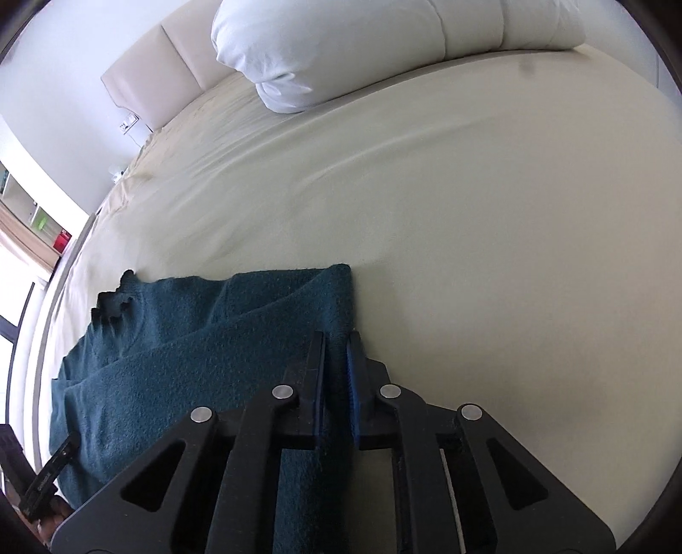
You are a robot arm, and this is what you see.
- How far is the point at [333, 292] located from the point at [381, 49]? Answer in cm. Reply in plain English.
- The straight-line distance between the point at [333, 292] and the point at [381, 49] is 33.3cm.
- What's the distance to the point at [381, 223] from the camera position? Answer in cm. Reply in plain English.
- The point at [381, 223] appears at a camera distance of 15.2cm.
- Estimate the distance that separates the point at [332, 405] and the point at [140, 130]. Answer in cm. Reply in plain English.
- The 3D distance between the point at [332, 405] and the point at [140, 130] comes to 173.1cm.
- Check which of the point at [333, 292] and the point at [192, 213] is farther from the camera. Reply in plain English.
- Between the point at [333, 292] and the point at [192, 213], the object deeper in the scene is the point at [192, 213].
